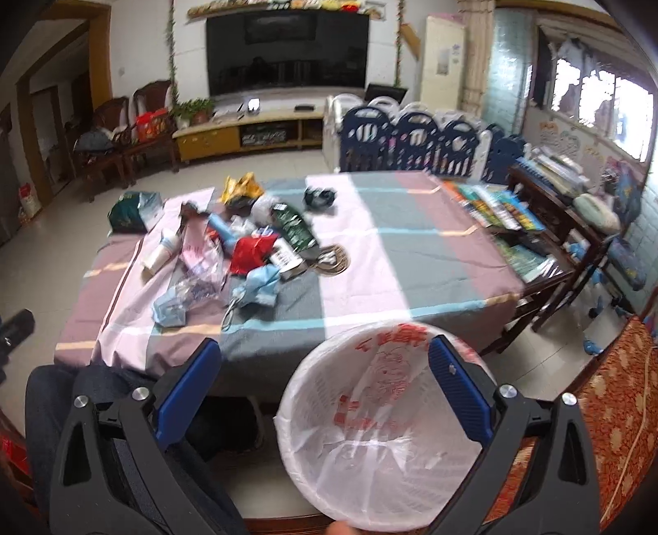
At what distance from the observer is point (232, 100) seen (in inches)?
82.50

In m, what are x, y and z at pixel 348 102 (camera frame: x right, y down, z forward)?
(0.172, -1.430, 1.876)

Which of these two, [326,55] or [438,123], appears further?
[326,55]

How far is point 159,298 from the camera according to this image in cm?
33.5

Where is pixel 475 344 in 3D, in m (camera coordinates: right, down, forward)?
(0.307, 0.162, 0.450)

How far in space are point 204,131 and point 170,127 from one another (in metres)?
0.40

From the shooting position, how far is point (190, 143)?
1.94 meters

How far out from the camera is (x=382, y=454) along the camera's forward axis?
369mm

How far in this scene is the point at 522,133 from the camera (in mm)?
1757

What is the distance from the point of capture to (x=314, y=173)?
6.341 feet

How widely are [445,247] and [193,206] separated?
49.6 cm

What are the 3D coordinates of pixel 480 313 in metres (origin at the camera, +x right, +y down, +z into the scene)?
(0.269, 0.082, 0.388)

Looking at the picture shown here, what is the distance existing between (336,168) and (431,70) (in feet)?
5.51

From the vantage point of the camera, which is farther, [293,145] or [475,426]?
[293,145]

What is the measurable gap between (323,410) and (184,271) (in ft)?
1.15

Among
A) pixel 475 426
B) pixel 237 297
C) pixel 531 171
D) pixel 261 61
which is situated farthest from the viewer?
pixel 261 61

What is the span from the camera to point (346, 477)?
28.0 centimetres

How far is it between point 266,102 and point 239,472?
113.99 inches

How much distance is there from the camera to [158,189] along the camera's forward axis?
70.77 inches

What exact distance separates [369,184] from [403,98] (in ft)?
8.03

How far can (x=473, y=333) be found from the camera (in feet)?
1.36

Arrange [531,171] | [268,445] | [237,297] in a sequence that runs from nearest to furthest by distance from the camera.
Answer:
[237,297], [268,445], [531,171]
